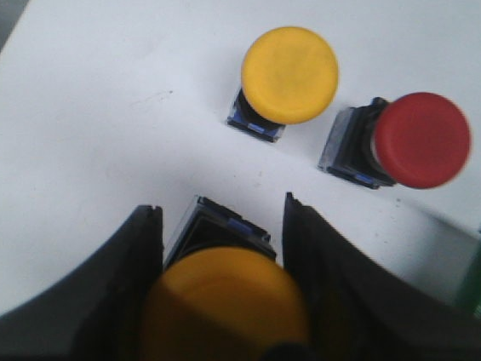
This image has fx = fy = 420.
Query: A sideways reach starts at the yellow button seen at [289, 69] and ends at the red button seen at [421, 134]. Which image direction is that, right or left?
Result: right
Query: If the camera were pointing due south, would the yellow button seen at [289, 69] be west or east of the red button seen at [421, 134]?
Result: east
